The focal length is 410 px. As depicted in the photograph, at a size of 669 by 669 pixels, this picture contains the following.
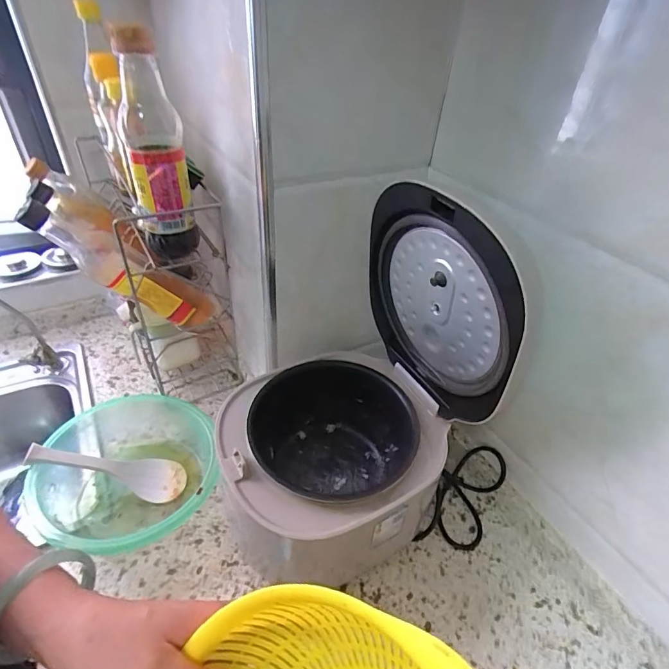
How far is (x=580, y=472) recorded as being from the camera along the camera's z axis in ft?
1.58

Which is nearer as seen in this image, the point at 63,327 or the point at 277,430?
the point at 277,430

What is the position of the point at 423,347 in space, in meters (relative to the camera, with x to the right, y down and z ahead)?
(0.111, 0.016, 0.514)

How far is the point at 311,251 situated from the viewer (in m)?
0.54

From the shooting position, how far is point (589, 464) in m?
0.47

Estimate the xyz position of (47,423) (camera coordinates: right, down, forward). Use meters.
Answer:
(-0.544, 0.169, 0.779)

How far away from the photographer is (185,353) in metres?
0.70

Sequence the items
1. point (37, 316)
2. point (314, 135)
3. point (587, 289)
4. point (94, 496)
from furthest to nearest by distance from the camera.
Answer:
point (37, 316) → point (94, 496) → point (314, 135) → point (587, 289)

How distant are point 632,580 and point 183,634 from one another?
48.8 cm

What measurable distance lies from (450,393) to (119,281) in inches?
17.16

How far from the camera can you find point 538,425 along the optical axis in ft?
1.66

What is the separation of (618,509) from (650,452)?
0.317ft

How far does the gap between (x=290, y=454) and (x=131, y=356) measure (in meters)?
0.41

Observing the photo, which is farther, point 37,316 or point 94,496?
point 37,316

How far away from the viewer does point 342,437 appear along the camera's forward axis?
601 mm

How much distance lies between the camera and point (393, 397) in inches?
22.04

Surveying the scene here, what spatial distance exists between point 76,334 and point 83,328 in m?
0.02

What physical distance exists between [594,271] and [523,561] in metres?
0.39

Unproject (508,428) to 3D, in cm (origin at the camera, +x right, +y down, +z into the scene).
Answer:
(23.5, 12.7, 55.4)

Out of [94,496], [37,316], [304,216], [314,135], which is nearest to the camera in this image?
[314,135]

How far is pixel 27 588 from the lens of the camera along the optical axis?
0.811 ft

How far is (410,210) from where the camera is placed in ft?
1.39

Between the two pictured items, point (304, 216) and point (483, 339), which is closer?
point (483, 339)
